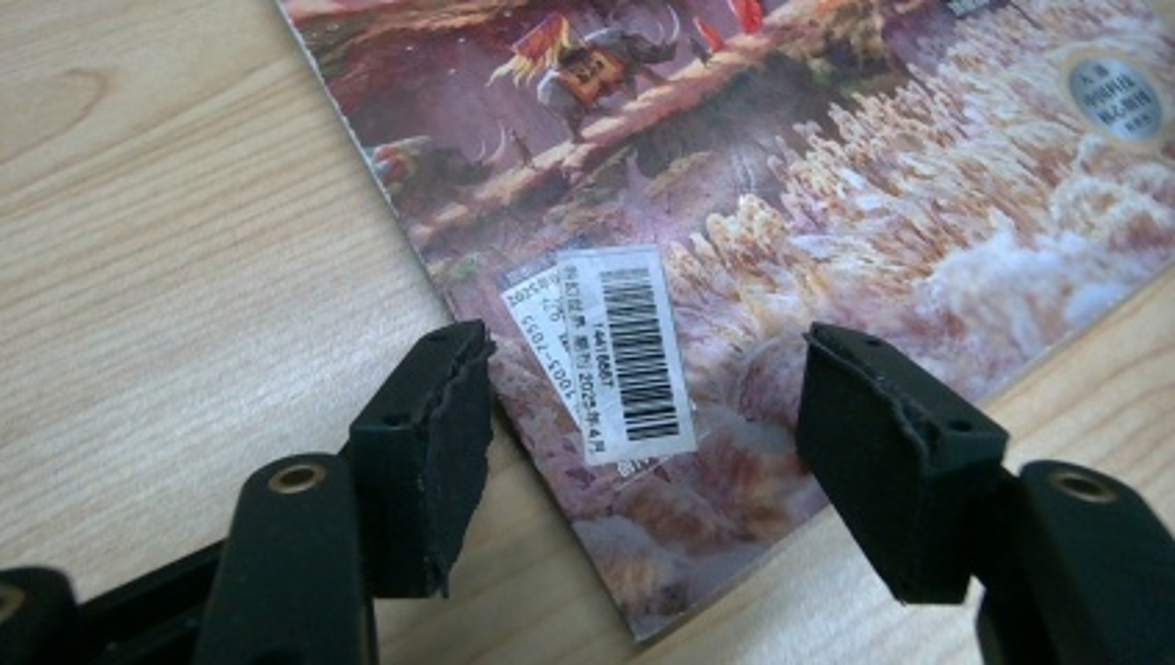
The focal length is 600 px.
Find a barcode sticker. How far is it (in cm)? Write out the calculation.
Pixel: (624, 358)
Opposite edges: (610, 251), (641, 459)
Apparent size = sqrt((641 - 610)^2 + (459 - 251)^2) = 210 px
True size ≈ 3.9 cm
Distance from the camera = focal length * true size / apparent size = 600 * 3.9 / 210 = 11.1 cm
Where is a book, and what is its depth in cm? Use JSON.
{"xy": [688, 175], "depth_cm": 12.2}
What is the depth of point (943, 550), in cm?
6.7
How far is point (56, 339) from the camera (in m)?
0.104
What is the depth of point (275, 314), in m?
0.110
